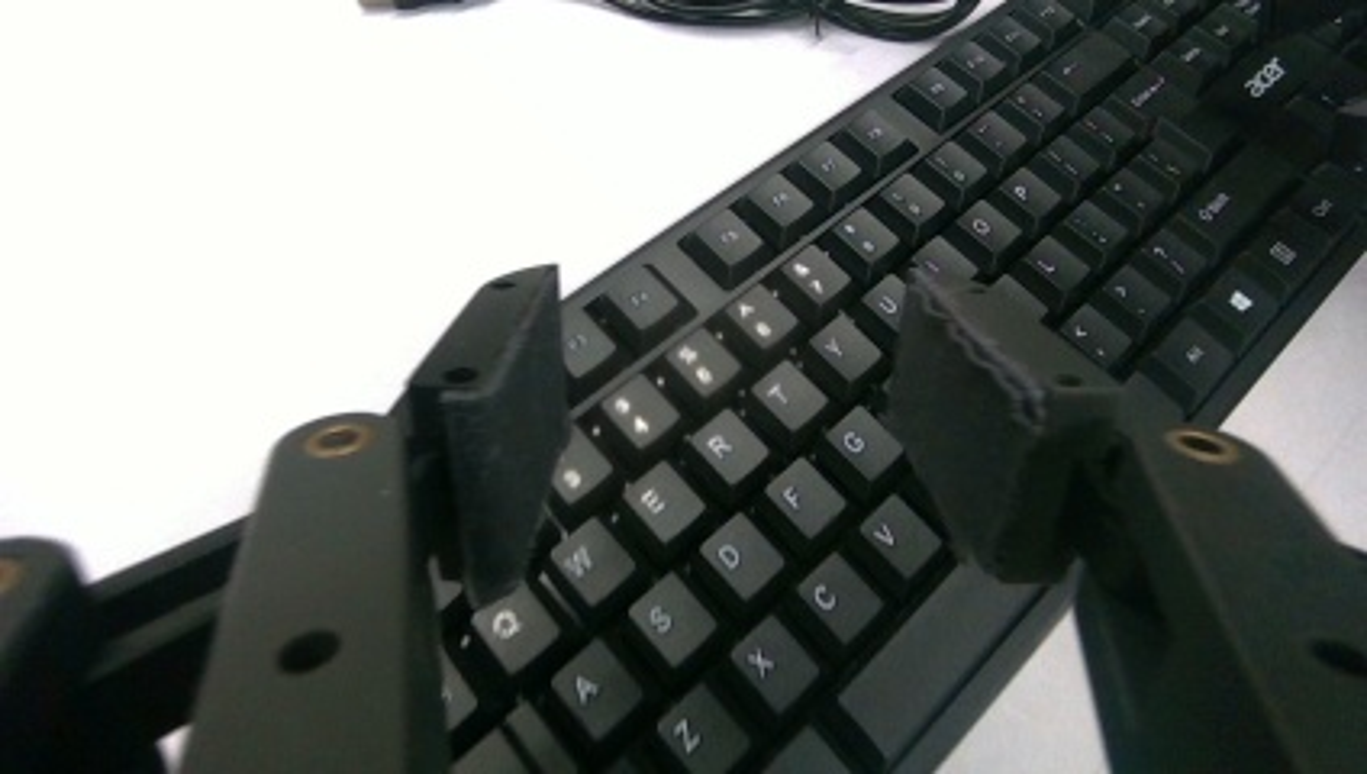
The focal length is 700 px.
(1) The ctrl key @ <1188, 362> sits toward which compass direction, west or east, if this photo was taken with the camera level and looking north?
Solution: East
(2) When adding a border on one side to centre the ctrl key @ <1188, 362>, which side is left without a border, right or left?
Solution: Left
